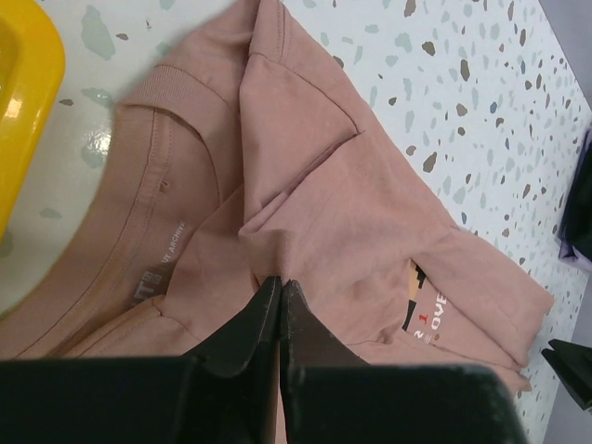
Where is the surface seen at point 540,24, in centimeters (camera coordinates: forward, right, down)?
(43.2, 29.7, -24.0)

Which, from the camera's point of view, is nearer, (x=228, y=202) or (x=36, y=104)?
(x=36, y=104)

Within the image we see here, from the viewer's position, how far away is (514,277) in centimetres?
43.9

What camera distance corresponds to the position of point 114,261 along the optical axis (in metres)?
0.19

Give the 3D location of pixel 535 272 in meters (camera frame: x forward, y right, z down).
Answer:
(0.538, 0.364, 0.077)

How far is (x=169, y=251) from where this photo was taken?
0.669ft

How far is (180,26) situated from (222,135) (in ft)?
0.20

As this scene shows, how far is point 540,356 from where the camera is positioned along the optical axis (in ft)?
1.99

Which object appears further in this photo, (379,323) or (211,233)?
(379,323)

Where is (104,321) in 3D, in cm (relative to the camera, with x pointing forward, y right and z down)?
(18.9, -10.0, 5.2)

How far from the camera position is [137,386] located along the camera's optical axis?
0.03 metres

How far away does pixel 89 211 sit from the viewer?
179mm

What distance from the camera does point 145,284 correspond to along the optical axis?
19.9 cm

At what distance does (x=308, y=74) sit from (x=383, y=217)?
118 mm

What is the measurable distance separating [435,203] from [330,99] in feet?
0.47

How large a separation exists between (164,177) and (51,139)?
0.174 ft

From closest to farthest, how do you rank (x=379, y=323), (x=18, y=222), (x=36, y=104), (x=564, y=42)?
1. (x=36, y=104)
2. (x=18, y=222)
3. (x=379, y=323)
4. (x=564, y=42)

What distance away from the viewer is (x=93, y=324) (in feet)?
0.61

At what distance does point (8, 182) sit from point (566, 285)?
2.575 feet

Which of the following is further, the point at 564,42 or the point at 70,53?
the point at 564,42

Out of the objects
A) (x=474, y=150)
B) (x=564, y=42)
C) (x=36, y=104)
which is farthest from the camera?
(x=564, y=42)

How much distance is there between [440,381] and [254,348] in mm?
53

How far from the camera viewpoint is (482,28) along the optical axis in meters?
0.36
